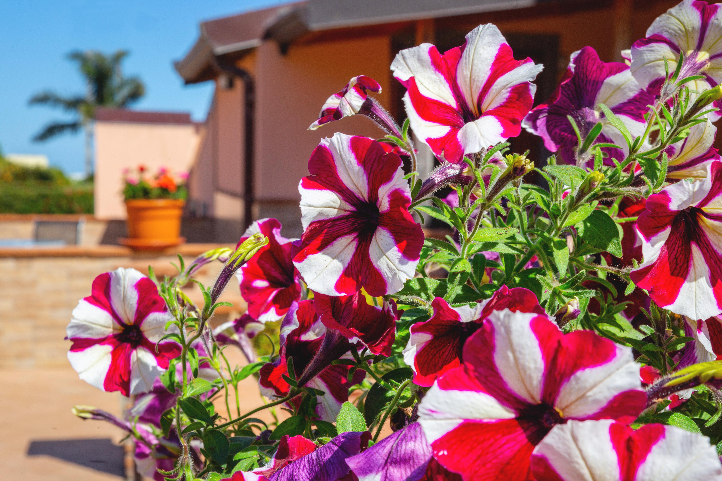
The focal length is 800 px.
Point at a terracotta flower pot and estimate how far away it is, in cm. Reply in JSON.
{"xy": [154, 223], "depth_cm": 450.9}
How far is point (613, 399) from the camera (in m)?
1.525
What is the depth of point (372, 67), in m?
4.221
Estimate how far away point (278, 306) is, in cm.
170.2
